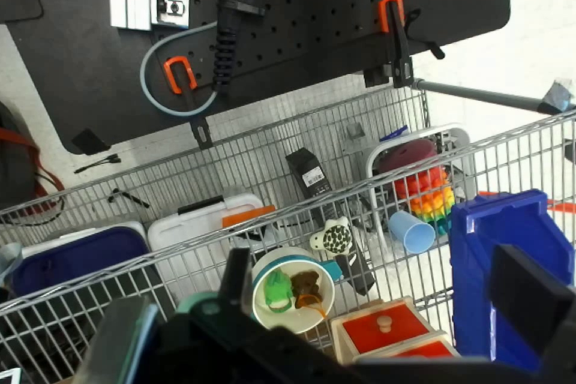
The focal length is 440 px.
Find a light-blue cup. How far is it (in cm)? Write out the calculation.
Location: (412, 231)
Edge pixels: (397, 212), (428, 248)
Size in pixels = √((428 − 397)² + (248 − 212)²) = 48 px
Physical size ≈ 7.9 cm
Distance from the camera = focal length × physical size / size in pixels = 440 × 7.9 / 48 = 72.4 cm
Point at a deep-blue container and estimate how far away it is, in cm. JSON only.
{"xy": [503, 218], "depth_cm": 71.7}
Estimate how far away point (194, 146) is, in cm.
132.6
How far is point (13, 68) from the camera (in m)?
1.149
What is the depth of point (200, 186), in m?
1.354
